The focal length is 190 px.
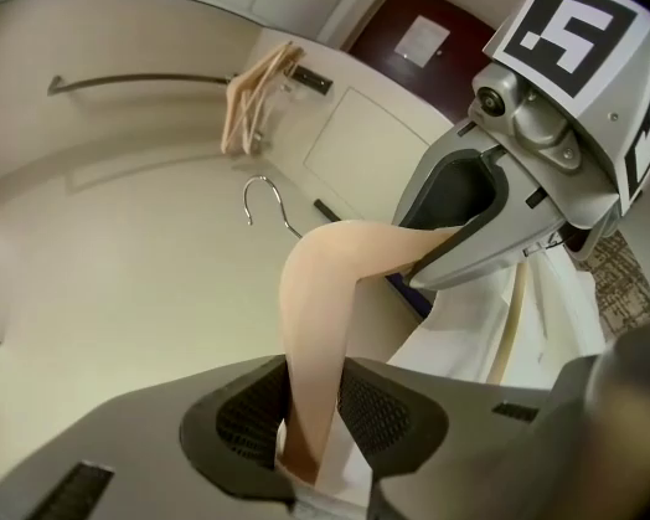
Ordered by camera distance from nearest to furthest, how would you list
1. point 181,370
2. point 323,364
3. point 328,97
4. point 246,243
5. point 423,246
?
point 323,364 < point 423,246 < point 181,370 < point 246,243 < point 328,97

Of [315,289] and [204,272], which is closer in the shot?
[315,289]

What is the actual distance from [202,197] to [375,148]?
59.8 centimetres

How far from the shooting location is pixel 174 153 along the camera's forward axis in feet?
1.73

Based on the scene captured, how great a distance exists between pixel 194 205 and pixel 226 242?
0.541 ft

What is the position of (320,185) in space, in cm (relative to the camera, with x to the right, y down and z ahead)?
(-1.6, -31.3, 75.6)

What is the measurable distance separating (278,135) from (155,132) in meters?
0.56

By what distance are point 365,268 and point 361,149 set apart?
668mm

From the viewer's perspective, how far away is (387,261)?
109 mm

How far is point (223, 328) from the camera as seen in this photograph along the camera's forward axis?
34.0 centimetres

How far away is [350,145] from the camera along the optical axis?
63.0 cm

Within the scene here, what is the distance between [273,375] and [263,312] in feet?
1.18

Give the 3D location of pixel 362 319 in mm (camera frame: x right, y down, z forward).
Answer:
(116, 181, 554)

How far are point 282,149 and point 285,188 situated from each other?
0.19 metres

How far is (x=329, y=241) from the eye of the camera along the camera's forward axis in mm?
100

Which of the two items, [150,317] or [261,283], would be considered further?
[261,283]

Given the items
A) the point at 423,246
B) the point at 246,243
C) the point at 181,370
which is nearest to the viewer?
the point at 423,246

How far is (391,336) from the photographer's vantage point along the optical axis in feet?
1.89

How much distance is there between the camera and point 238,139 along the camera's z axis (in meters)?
0.62

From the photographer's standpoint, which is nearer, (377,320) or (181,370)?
(181,370)

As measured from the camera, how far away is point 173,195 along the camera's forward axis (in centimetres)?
43.8

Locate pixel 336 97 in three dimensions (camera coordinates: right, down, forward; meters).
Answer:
(0.053, -0.595, 0.561)

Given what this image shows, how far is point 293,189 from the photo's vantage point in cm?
78.1
